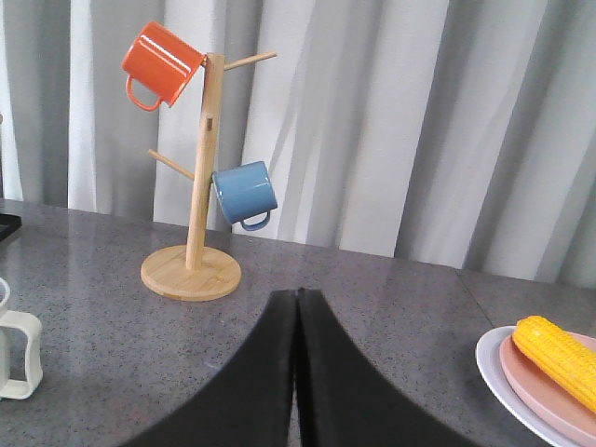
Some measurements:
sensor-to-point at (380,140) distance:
27 inches
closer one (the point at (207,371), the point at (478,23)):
the point at (207,371)
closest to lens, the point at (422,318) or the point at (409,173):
the point at (422,318)
